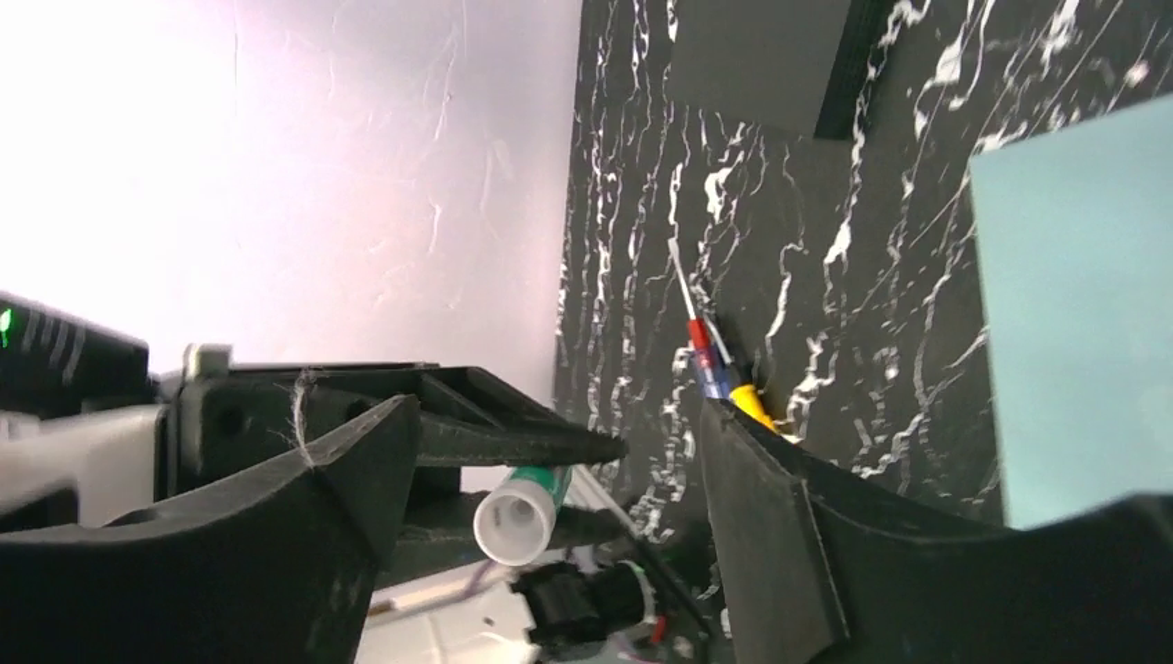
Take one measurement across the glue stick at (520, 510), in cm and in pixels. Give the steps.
True size ≈ 1.9 cm
Edge pixels: (484, 498), (553, 522)
Size in pixels = √((553 - 484)² + (522 - 498)²) = 73 px
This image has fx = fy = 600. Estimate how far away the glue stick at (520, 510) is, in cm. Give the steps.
Distance = focal length · true size / size in pixels = 600 · 1.9 / 73 = 15.6 cm
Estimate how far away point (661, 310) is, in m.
0.55
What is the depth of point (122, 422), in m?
0.16
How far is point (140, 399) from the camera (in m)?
0.21
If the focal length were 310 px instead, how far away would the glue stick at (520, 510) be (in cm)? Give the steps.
Distance = focal length · true size / size in pixels = 310 · 1.9 / 73 = 8.1 cm
